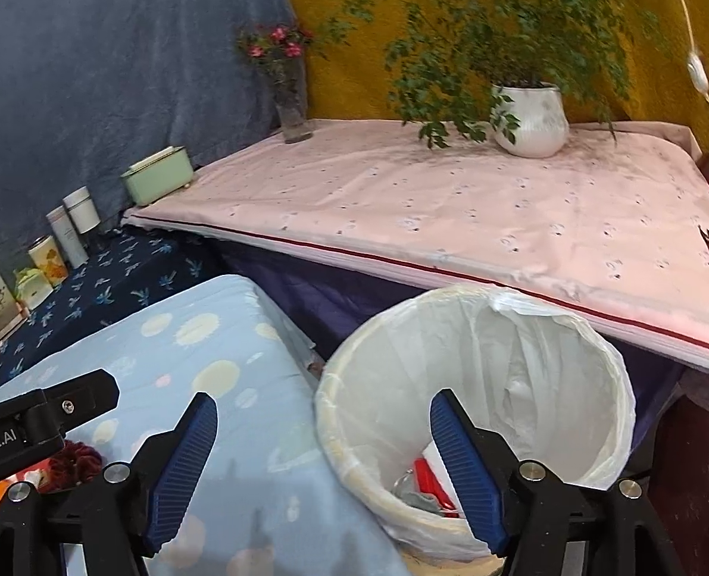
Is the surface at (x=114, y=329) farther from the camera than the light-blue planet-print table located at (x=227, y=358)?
yes

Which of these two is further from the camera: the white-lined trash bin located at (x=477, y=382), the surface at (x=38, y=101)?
Looks like the surface at (x=38, y=101).

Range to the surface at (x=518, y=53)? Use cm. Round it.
About 58 centimeters.

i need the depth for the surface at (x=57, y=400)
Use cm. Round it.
The surface at (x=57, y=400) sits about 10 centimeters away.

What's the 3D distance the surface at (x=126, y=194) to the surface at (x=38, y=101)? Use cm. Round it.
My estimate is 43 centimeters.

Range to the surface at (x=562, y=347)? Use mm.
Around 310 millimeters.

